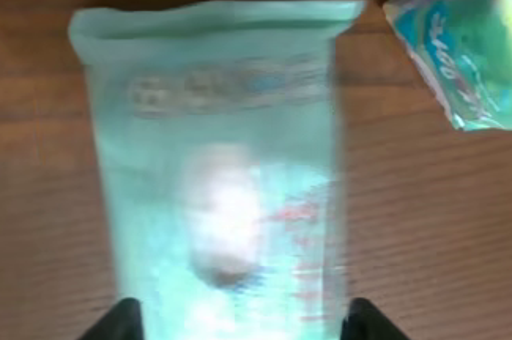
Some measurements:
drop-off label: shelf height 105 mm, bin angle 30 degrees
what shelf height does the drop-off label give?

the label gives a shelf height of 105 mm.

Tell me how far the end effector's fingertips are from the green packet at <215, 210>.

~7.9 cm

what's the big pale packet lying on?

it's lying on a brown surface with a wood-like grain.

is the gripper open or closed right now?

it looks open

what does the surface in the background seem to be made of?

wood, or something wood-look

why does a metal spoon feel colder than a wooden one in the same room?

metal conducts heat away from your hand faster than wood does.

